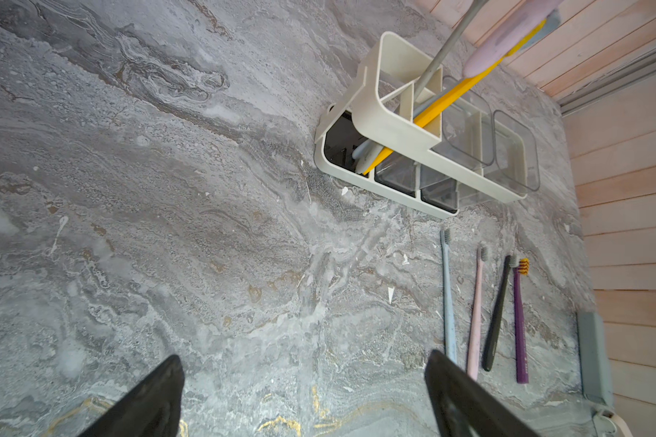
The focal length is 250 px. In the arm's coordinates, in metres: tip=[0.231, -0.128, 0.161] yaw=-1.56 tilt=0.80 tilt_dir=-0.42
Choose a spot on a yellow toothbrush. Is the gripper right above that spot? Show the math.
Yellow toothbrush: at (464, 85)
Where the gripper would land: (240, 319)
Offset right in the image ≈ 0.140 m
Offset up in the image ≈ 0.171 m
Image right, in the arm's axes = (cos(yaw), sin(yaw)) = (cos(-1.56), sin(-1.56)) = (0.011, -1.000)
Image up, in the arm's axes = (-sin(yaw), cos(yaw)) = (1.000, 0.011)
Move = offset right * image right + offset up * image up = 0.140 * (0.011, -1.000) + 0.171 * (1.000, 0.011) = (0.173, -0.138) m
New position = tip + move = (0.231, -0.128) + (0.173, -0.138) = (0.404, -0.266) m
Length of the move = sqrt(0.173^2 + (-0.138)^2) = 0.221 m
Lined up (within 0.02 m)? 0.221 >= 0.02, so no
